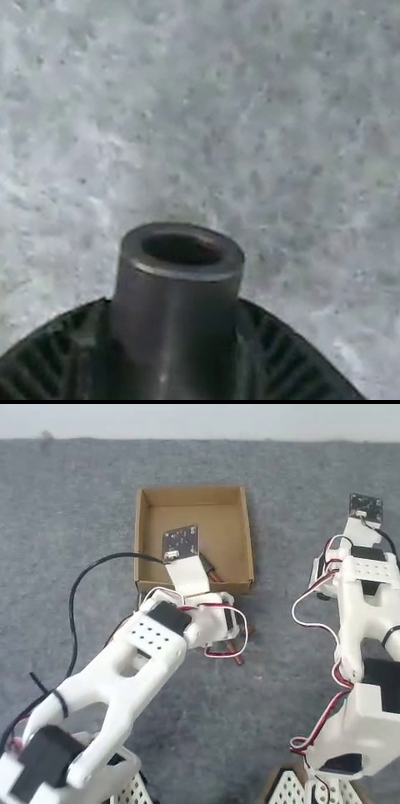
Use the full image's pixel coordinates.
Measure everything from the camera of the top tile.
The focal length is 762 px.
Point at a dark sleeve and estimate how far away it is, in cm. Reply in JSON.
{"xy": [172, 361], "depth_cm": 11.4}
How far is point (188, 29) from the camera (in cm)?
13.8
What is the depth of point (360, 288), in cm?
14.4
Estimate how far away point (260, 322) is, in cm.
12.1
